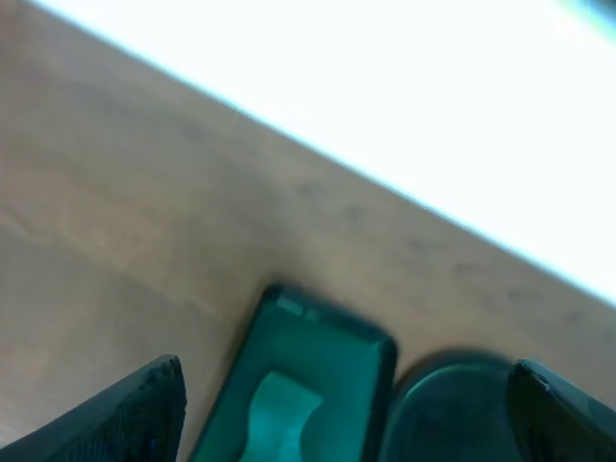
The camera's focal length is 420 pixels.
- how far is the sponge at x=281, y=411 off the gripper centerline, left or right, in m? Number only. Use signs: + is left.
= 0.069
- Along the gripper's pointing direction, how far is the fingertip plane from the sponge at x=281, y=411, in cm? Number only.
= 24.0
